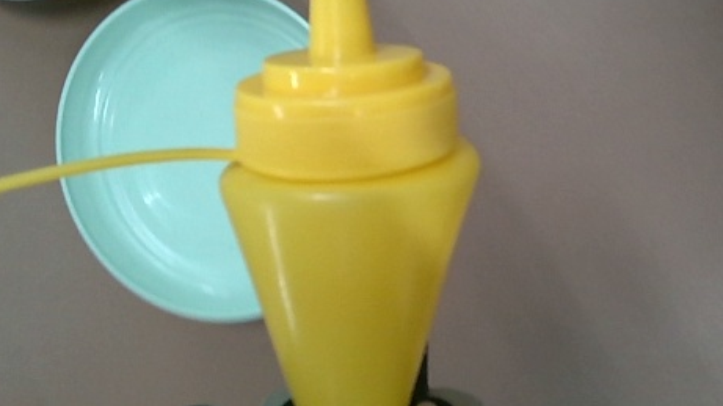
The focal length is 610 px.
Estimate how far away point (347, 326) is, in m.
0.086
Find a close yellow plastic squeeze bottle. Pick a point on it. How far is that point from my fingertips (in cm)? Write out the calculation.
Where the fingertips would meet: at (385, 366), depth ≈ 16.4 cm
Close yellow plastic squeeze bottle: at (347, 188), depth ≈ 8.0 cm
Ahead = object depth − fingertip depth = 8.0 − 16.4 = -8.4 cm
Right of the fingertips ≈ 0.0 cm
Down from the fingertips ≈ -5.4 cm
Straight-line distance = √(ahead² + right² + down²) = √((-8.4)² + 0.0² + (-5.4)²) = 10.0 cm
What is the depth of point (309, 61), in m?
0.082
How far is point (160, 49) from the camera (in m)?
0.367
